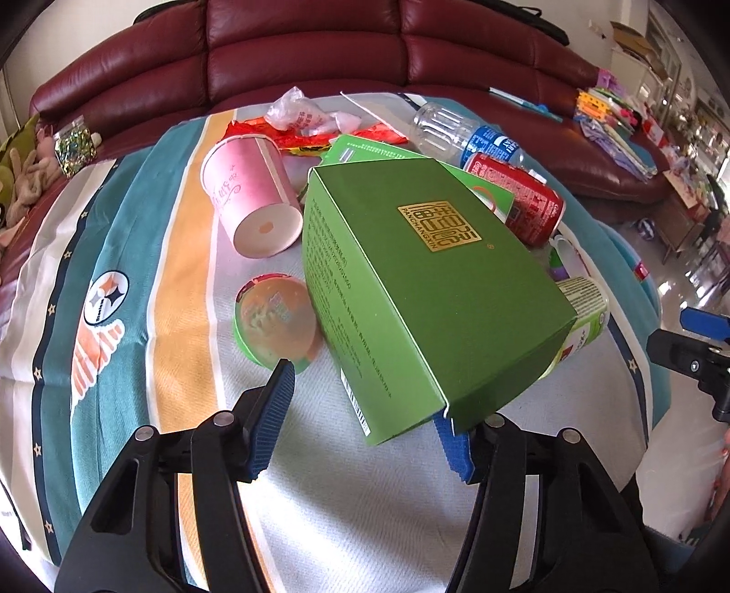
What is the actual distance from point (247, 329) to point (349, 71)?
0.994 metres

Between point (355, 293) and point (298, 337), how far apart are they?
0.240 ft

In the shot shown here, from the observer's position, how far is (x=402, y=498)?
0.121 m

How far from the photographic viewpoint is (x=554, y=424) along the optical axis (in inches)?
5.57

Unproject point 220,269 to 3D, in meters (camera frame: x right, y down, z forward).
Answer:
(-0.105, -0.021, 0.197)

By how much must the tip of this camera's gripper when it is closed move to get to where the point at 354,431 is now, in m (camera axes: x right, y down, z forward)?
(-0.001, 0.039, 0.011)

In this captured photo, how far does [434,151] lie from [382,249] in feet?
0.816

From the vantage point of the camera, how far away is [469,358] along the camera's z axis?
0.065 meters

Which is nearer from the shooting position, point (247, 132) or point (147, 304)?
point (147, 304)

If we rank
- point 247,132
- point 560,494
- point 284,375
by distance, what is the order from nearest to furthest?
1. point 560,494
2. point 284,375
3. point 247,132

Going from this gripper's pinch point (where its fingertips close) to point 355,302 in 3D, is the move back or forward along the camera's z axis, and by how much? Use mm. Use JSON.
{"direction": "back", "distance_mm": 36}

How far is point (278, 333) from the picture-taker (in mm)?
146

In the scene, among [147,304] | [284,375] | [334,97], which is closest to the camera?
[284,375]

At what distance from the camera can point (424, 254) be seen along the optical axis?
0.082 m

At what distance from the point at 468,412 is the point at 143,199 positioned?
0.378 m

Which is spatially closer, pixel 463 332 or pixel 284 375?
pixel 463 332

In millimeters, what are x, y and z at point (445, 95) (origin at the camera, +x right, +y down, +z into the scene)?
(296, -683, 739)

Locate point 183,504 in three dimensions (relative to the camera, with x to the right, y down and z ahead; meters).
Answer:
(-0.101, 0.120, 0.105)

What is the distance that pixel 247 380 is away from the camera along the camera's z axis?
153 millimetres

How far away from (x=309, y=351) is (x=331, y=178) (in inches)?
3.81

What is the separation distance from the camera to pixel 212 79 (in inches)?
25.47

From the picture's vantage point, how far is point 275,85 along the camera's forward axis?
70.1cm

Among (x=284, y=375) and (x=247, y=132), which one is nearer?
(x=284, y=375)

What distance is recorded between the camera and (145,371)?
0.148 m

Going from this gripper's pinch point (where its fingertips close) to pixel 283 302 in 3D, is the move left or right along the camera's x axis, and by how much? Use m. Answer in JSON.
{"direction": "left", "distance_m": 0.042}

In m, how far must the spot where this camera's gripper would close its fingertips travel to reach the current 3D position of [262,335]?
0.052

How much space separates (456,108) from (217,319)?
1.779ft
